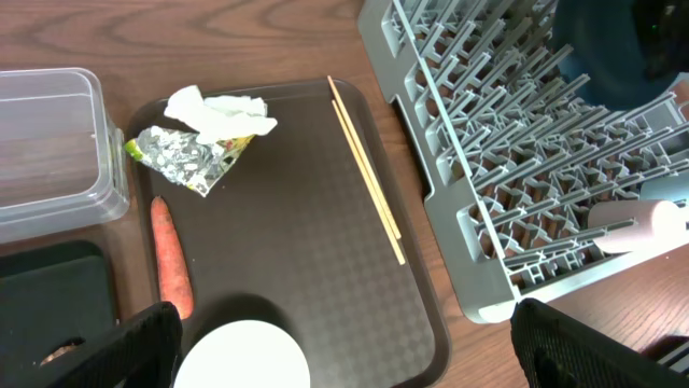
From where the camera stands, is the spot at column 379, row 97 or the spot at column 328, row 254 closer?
The spot at column 328, row 254
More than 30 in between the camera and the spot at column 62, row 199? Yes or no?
No
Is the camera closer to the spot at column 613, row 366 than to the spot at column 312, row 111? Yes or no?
Yes
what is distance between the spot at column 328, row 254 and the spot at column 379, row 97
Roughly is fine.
~10 in
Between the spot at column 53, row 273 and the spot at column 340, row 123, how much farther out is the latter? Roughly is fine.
~5 in
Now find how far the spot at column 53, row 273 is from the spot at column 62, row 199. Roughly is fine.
~4 in
